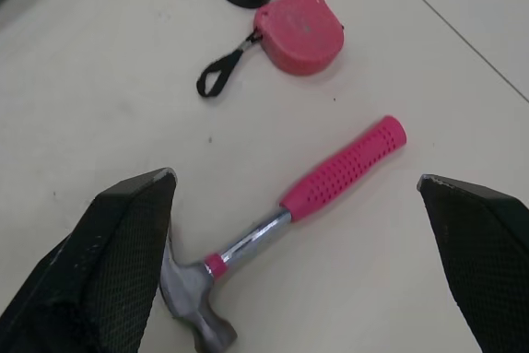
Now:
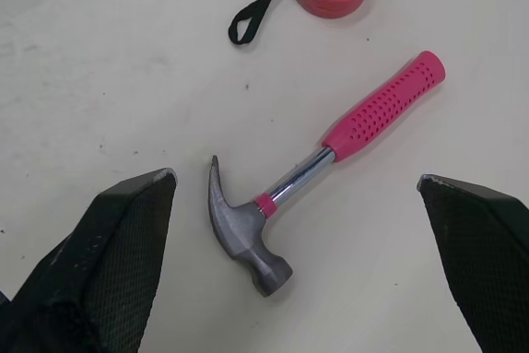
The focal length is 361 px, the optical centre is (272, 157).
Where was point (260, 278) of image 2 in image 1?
[202, 343]
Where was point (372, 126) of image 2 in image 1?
[330, 189]
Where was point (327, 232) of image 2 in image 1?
[278, 294]
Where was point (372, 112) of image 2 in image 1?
[331, 175]
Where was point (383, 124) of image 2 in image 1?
[342, 187]
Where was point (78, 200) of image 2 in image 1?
[22, 250]
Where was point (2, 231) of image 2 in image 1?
out of view
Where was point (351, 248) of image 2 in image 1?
[301, 312]
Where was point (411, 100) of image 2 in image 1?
[371, 163]
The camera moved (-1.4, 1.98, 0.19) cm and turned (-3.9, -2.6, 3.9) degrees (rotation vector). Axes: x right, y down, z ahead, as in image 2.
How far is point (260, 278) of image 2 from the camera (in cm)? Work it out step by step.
In image 1: (202, 343)
Lens distortion: small
Corrected for the turn = (202, 343) rotated by (3.9, 2.6, -3.9) degrees = (232, 315)
Shift in y = 315 - 278 = 37 px
Pixels from centre = 315 - 157 = 158 px
Depth = (focal length * move down - pixels from centre * move ahead) / shift = (361 * 1.98 - 158 * 0.19) / 37 = (714.78 - 30.02) / 37 = 684.76 / 37 = 18.5 cm
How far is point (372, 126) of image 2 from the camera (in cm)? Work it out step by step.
In image 1: (330, 189)
Lens distortion: small
Corrected for the turn = (330, 189) rotated by (3.9, 2.6, -3.9) degrees = (348, 160)
Shift in y = 160 - 126 = 34 px
Pixels from centre = 160 - 157 = 3 px
Depth = (focal length * move down - pixels from centre * move ahead) / shift = (361 * 1.98 - 3 * 0.19) / 34 = (714.78 - 0.57) / 34 = 714.21 / 34 = 21.0 cm
